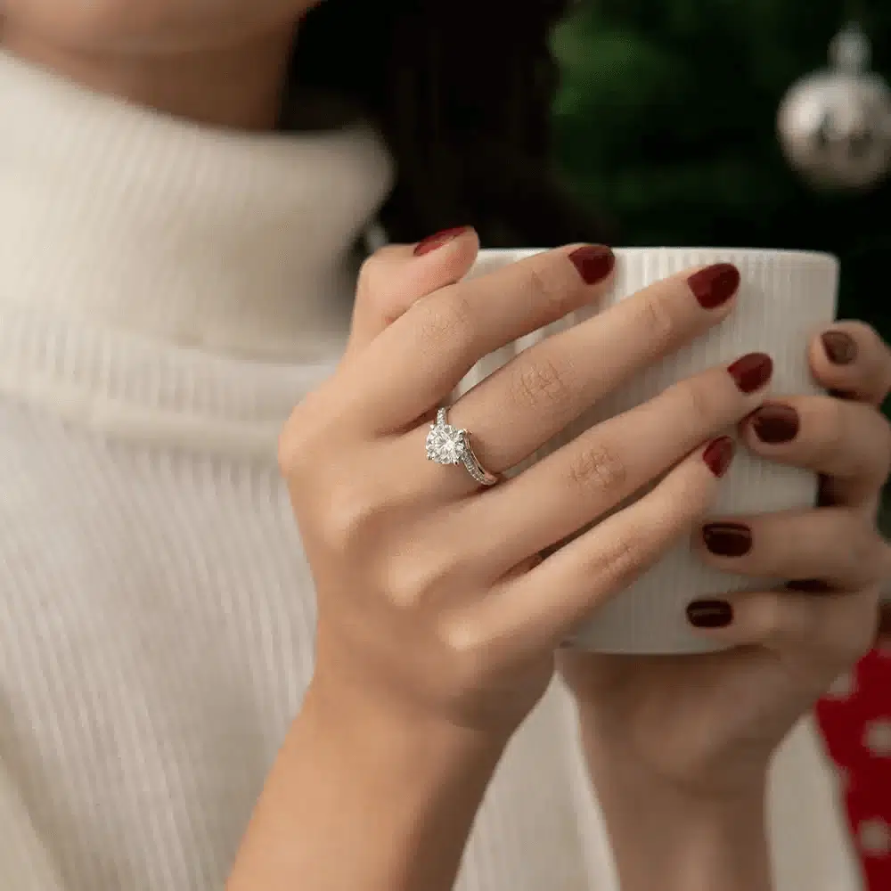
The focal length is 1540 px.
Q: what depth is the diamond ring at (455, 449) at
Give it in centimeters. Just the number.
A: 36
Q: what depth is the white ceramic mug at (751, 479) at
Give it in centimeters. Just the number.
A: 39
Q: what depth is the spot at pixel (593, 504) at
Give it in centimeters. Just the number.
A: 36
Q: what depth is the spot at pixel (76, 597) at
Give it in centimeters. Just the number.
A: 51
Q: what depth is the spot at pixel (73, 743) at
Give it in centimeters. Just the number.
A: 49
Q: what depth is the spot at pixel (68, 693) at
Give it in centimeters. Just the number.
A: 49
